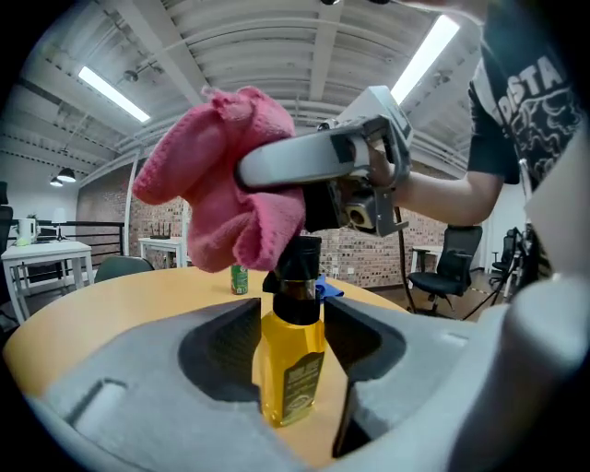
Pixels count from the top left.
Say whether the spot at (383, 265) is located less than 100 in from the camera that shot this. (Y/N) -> Y
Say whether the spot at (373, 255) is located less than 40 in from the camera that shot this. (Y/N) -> N
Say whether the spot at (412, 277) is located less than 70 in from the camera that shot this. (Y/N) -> Y
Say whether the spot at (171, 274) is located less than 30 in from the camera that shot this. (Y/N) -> Y
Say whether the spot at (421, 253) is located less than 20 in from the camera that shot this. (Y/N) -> N
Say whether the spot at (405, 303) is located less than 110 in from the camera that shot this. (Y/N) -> Y
